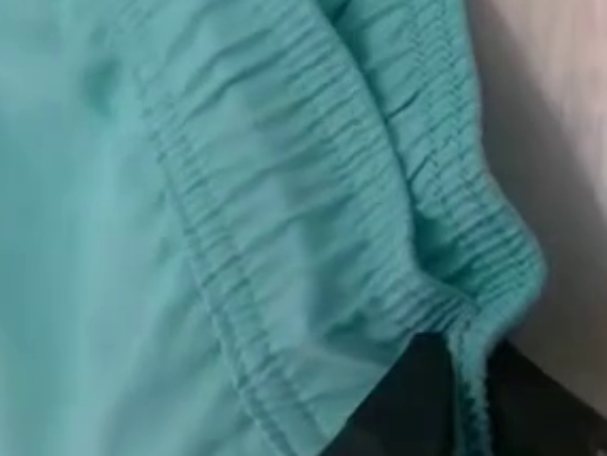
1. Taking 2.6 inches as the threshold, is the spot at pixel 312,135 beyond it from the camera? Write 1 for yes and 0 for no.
1
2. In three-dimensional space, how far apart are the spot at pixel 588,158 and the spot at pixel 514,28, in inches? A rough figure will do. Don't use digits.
one inch
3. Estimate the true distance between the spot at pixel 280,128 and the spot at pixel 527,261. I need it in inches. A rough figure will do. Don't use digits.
two inches
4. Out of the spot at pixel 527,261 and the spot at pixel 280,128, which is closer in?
the spot at pixel 527,261
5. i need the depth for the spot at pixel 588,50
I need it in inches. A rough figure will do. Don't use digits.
four inches
